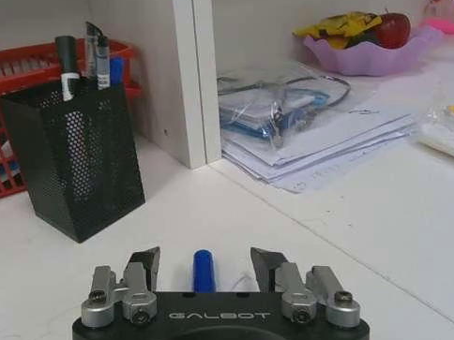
From this photo, how wide is the pen cup at (75, 160)?
Options: 9.3 cm | 19.4 cm | 4.5 cm
9.3 cm
Work out how far the blue-capped pen at (202, 269) is from the camera's viewpoint.
Options: 22.7 cm | 41.8 cm
22.7 cm
Depth reading at the pen cup at (75, 160)?
Options: 18.3 cm | 12.8 cm | 26.3 cm
26.3 cm
I'm wondering how far the pen cup at (75, 160) is from the blue-capped pen at (202, 269).
Options: 11.8 cm | 7.3 cm
11.8 cm
Measure longest side of the pen cup at (75, 160).
Options: 7.5 cm | 13.1 cm | 2.4 cm | 4.3 cm
13.1 cm
